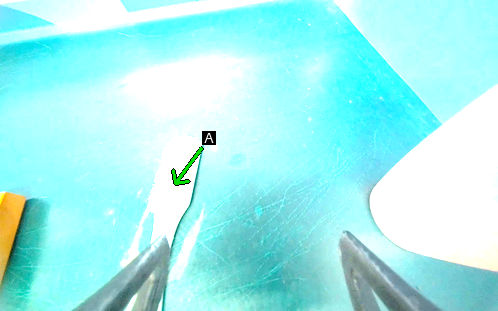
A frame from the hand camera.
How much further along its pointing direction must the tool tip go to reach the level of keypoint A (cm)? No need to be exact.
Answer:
7 centimetres
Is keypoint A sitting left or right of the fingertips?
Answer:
Left
